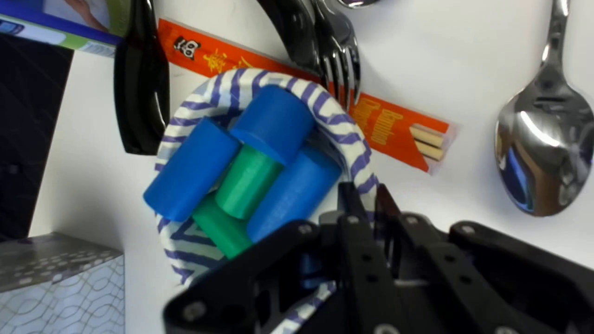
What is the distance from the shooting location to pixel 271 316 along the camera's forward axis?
0.10 metres

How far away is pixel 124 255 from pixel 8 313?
0.285 ft

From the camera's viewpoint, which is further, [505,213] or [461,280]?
[505,213]

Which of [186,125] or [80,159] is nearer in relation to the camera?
[186,125]

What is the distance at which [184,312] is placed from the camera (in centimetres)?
8.2

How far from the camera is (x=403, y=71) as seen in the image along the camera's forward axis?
0.611 feet

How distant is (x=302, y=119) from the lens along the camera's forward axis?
168mm

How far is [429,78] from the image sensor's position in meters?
0.18

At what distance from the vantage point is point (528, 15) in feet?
0.52

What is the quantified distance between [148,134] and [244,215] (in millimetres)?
112

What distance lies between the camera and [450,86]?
0.18m

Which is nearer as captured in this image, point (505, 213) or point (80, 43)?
point (505, 213)

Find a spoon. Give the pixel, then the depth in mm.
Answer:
(545,148), 144 mm

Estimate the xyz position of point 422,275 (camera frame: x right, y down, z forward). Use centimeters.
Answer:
(3.7, 3.2, 10.2)

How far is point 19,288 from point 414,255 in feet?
0.84

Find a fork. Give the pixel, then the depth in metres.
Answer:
(341, 42), 0.192 metres

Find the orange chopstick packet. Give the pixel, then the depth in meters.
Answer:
(394,130), 0.191 meters

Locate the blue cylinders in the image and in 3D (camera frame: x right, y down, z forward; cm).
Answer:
(280, 121), at (-0.9, -2.3, 16.4)

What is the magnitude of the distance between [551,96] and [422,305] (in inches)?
4.74

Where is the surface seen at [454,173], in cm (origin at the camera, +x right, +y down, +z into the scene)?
(8.1, 0.3, 17.9)

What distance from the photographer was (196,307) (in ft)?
0.28
